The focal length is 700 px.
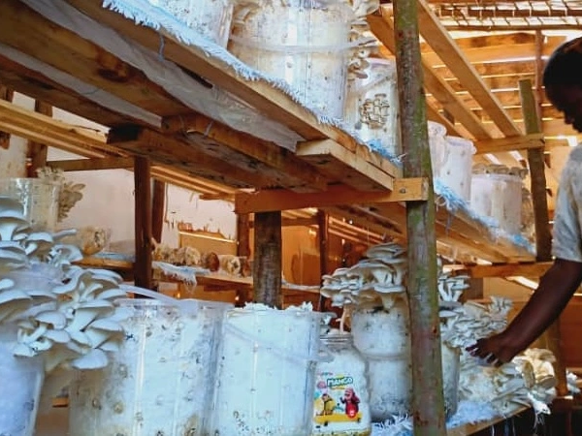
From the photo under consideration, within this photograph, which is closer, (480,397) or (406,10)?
(406,10)

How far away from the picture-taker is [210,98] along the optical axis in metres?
1.11

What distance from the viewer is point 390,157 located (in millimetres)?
1657

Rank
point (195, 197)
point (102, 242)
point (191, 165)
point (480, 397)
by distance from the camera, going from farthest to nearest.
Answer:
point (195, 197) > point (102, 242) > point (480, 397) > point (191, 165)

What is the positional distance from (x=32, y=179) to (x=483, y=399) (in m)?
1.57

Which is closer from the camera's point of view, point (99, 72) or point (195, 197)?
point (99, 72)

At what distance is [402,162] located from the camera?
1699 mm

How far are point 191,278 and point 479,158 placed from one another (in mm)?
2064

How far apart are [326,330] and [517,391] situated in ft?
2.33

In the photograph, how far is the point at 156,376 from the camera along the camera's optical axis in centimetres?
100

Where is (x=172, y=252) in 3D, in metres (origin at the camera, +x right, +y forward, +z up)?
(-0.61, 3.62, -0.18)

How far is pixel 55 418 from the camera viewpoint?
1.40 m

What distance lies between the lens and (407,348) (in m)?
1.77

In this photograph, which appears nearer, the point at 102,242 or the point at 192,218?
the point at 102,242

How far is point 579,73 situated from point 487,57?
14.2ft

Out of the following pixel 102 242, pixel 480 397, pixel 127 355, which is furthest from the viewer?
pixel 102 242

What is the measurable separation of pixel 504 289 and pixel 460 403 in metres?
5.20

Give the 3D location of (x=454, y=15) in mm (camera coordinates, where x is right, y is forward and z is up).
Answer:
(980, 4147, 1213)

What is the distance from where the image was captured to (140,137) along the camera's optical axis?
127cm

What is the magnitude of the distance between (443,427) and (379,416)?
0.77 feet

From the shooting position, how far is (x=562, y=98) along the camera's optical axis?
149 centimetres

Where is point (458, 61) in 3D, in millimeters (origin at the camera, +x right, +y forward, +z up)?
(594, 2456, 556)

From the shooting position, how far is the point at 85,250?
2649mm
